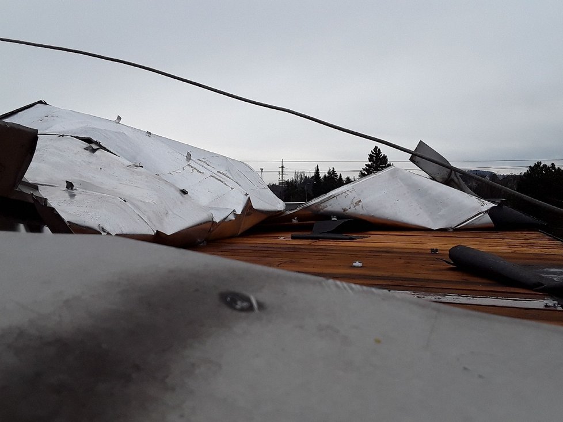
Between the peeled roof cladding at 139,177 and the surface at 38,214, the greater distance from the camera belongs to the peeled roof cladding at 139,177.
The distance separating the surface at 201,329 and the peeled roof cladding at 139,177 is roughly 8.7 feet.
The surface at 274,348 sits 7.4 feet from the camera.
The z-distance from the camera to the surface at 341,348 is 7.4 feet.
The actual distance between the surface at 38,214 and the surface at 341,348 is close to 5.5 feet.
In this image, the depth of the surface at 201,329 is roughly 7.5 feet.
